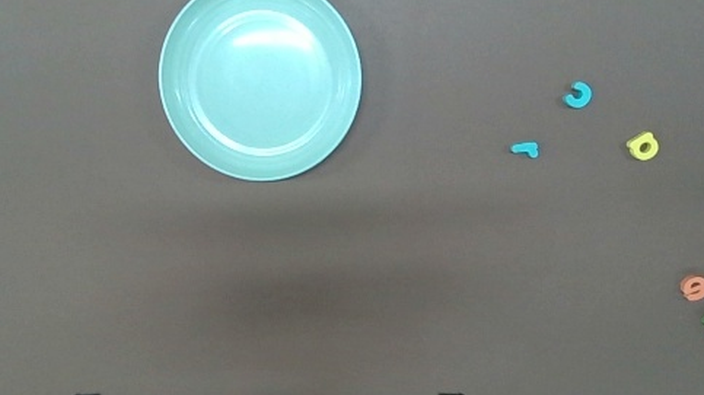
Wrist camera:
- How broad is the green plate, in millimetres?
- Side to side, the width of the green plate is about 198 millimeters.
